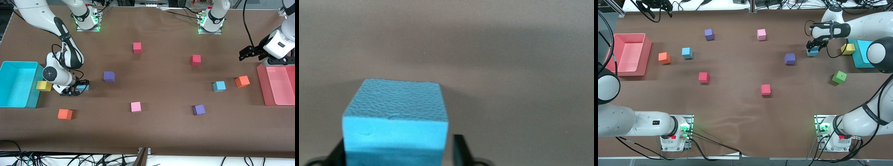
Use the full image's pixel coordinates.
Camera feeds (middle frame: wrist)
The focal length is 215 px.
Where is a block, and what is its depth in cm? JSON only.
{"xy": [394, 142], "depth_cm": 12.2}
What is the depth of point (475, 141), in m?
0.191
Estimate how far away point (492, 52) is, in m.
0.167
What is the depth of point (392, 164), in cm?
12.7
